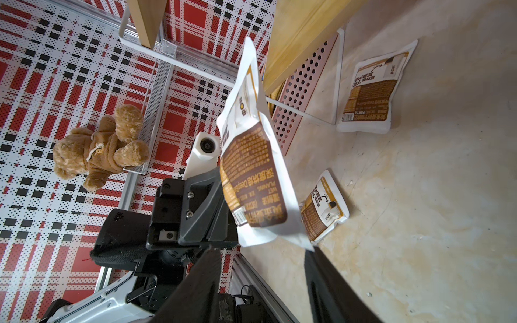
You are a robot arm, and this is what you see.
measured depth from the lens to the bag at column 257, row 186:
0.11 m
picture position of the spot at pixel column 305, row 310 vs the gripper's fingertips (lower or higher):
lower
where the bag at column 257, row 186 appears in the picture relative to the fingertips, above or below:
above
